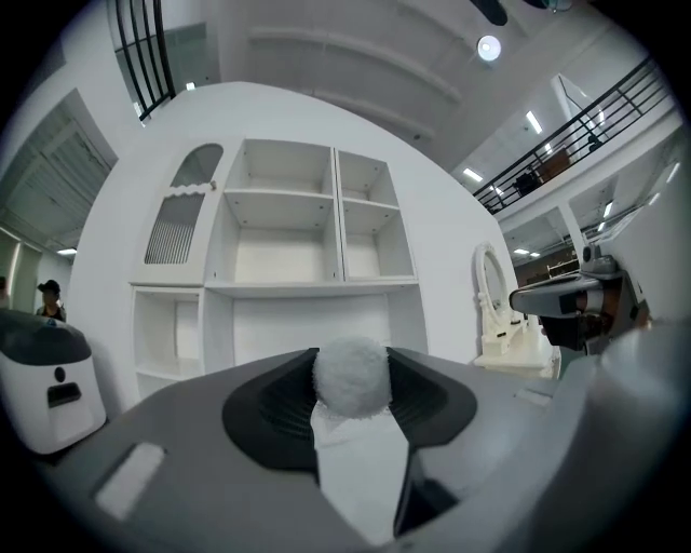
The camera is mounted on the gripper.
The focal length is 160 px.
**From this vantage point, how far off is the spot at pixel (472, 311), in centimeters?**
96.3 centimeters.

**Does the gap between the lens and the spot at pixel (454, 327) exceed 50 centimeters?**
Yes.

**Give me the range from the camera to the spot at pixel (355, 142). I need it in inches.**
40.6 inches.

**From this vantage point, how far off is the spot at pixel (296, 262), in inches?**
26.8 inches.

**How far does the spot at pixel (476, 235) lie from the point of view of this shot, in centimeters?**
123.9 centimeters.

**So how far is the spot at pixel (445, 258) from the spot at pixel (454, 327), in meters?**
0.447 meters.

